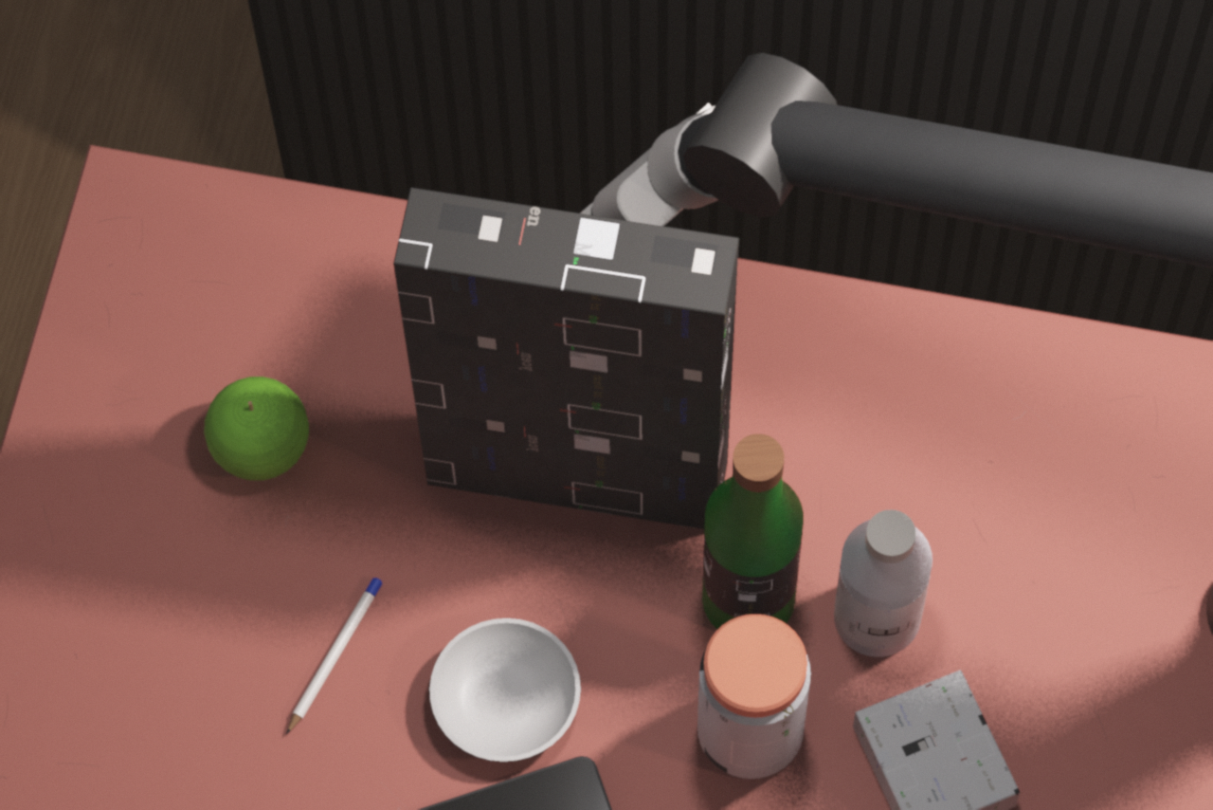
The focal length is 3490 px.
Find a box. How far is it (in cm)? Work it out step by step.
Location: (569, 355)
Edge pixels: (405, 335), (731, 385)
Size in pixels = √((731 − 405)² + (385 − 335)²) = 330 px
Physical size ≈ 19.5 cm
Distance from the camera = focal length × physical size ÷ size in pixels = 3490 × 19.5 ÷ 330 = 206.2 cm
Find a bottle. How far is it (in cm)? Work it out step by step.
Location: (752, 537)
Edge pixels: (704, 530), (802, 534)
Size in pixels = √((802 − 704)² + (534 − 530)²) = 98 px
Physical size ≈ 5.9 cm
Distance from the camera = focal length × physical size ÷ size in pixels = 3490 × 5.9 ÷ 98 = 210.1 cm
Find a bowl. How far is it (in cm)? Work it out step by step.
Location: (505, 690)
Edge pixels: (452, 741), (556, 637)
Size in pixels = √((556 − 452)² + (741 − 637)²) = 147 px
Physical size ≈ 9.4 cm
Distance from the camera = focal length × physical size ÷ size in pixels = 3490 × 9.4 ÷ 147 = 223.2 cm
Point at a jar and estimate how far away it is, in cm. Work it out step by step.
Location: (752, 696)
Edge pixels: (698, 693), (807, 699)
Size in pixels = √((807 − 698)² + (699 − 693)²) = 109 px
Physical size ≈ 6.6 cm
Distance from the camera = focal length × physical size ÷ size in pixels = 3490 × 6.6 ÷ 109 = 211.3 cm
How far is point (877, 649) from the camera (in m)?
2.21
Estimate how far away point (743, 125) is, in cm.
198.6
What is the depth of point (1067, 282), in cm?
301.7
